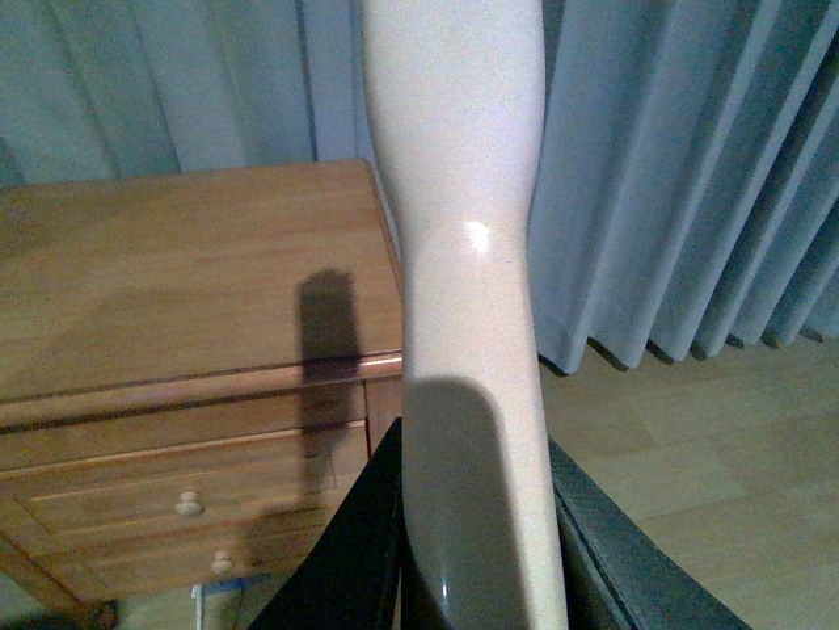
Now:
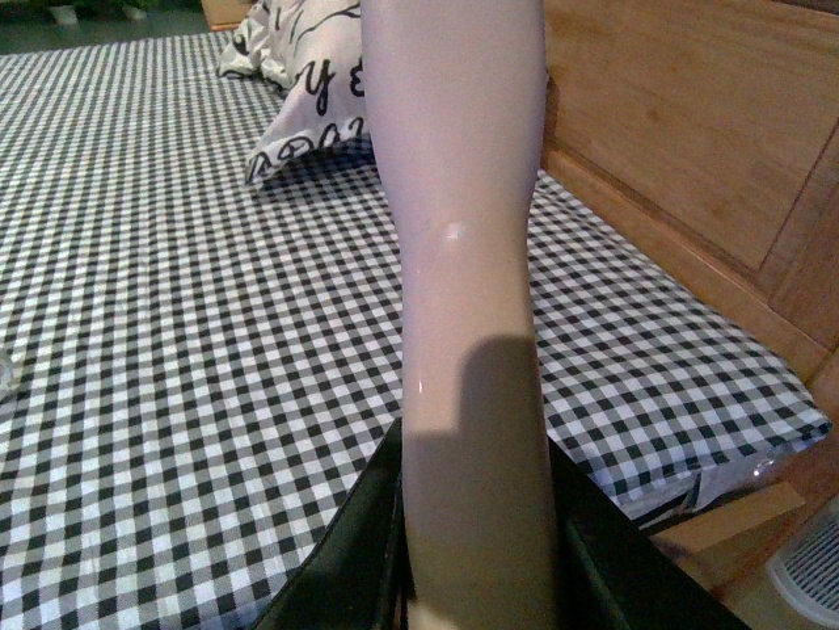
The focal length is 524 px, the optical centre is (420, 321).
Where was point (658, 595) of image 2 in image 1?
on the gripper
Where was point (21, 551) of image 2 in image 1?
out of view
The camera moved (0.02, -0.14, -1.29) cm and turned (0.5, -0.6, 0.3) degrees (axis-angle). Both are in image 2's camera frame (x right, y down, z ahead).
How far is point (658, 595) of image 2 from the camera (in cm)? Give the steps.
Match in image 1: it moves with the camera, so can't triangulate
Depth by eye ≈ 6.0 cm
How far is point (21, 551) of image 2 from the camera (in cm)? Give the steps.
Match in image 1: out of view, so can't triangulate
Depth by eye ≈ 32.2 cm
